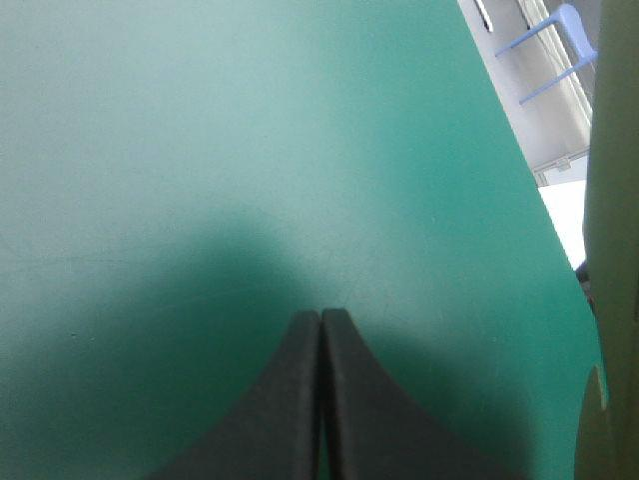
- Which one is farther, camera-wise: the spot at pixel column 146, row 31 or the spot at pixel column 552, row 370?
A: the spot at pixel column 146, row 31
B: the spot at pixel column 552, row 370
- B
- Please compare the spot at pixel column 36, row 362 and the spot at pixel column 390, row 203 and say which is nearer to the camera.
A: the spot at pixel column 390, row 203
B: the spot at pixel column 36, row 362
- B
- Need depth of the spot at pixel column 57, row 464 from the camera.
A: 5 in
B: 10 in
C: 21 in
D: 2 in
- B
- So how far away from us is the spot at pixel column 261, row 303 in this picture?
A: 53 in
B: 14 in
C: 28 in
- B
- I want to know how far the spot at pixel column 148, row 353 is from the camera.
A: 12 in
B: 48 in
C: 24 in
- A
